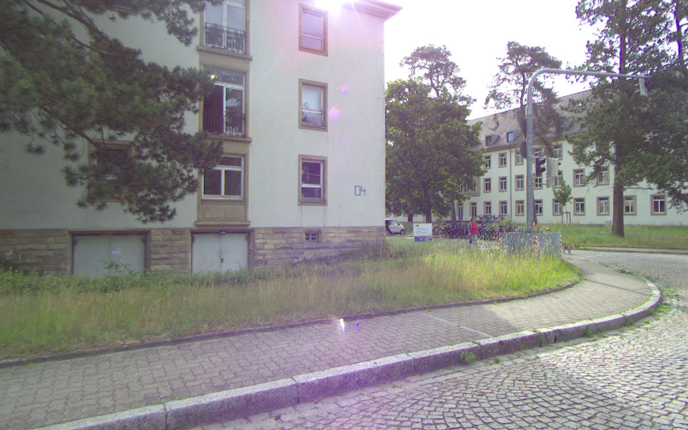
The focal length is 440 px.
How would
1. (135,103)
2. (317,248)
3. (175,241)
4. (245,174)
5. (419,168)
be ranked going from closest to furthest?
(135,103)
(175,241)
(245,174)
(317,248)
(419,168)

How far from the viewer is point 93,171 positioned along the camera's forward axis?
9.59m

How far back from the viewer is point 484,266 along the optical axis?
8.93 m

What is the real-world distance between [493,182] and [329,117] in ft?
168

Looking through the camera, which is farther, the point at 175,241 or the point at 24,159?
the point at 175,241

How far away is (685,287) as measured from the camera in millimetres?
9985

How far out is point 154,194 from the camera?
10.3 meters

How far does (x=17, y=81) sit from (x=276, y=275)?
17.1 ft

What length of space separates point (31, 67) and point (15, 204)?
9089mm

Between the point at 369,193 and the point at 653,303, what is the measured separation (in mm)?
15197

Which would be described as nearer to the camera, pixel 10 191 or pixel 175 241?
pixel 10 191

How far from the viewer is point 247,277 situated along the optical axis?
9.40m

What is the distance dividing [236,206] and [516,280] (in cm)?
1293

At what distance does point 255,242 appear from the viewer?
19.2 m

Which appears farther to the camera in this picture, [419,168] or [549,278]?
[419,168]

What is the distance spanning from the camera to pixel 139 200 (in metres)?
11.7

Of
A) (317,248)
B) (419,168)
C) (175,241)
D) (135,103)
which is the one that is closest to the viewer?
(135,103)

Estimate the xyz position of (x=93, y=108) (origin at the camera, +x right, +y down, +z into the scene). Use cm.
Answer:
(-493, -202, 857)

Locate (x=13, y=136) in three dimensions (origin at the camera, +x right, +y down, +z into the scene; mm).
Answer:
(-11297, -2568, 14882)

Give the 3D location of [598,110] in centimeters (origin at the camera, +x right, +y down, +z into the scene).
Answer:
(1483, -584, 2514)

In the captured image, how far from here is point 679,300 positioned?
8504 millimetres

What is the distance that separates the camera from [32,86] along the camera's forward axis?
7.21m

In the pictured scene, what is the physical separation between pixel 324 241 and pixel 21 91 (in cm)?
1519
